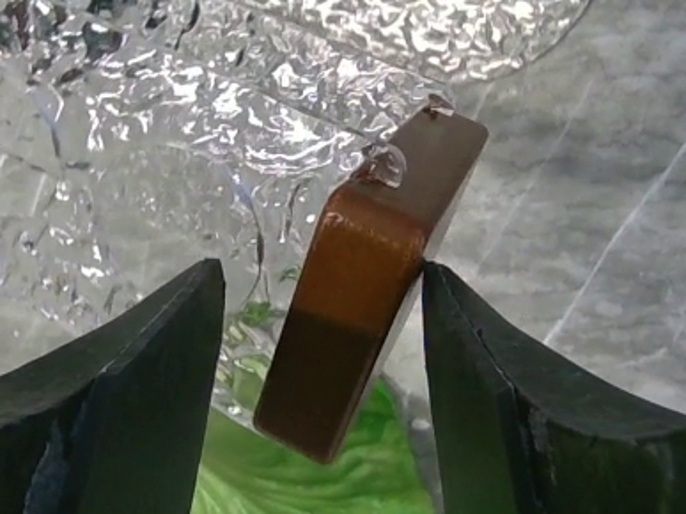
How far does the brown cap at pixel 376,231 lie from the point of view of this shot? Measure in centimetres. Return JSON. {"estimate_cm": 12.1}
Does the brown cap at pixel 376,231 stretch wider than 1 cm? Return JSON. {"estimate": true}
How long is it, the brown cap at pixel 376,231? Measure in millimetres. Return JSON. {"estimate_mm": 87}
